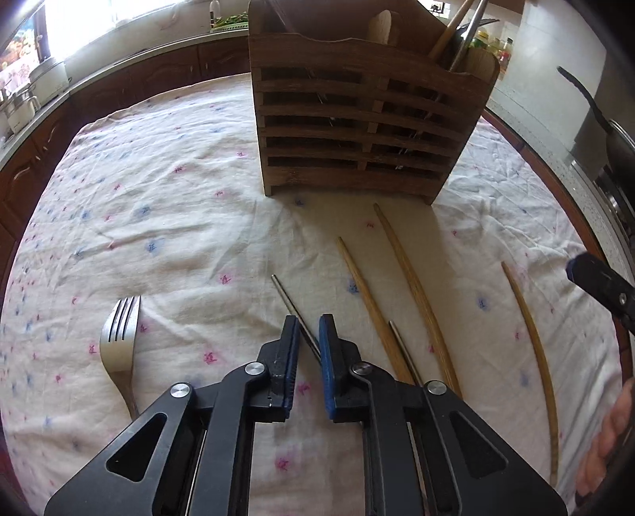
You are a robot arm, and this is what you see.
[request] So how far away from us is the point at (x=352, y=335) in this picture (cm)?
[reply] 12.6
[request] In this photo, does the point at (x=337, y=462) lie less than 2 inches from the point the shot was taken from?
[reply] No
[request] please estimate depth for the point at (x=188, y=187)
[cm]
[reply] 17.8
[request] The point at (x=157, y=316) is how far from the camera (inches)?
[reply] 4.8
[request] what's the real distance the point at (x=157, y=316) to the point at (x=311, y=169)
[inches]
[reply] 5.4
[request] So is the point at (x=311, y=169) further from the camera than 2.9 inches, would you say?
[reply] Yes
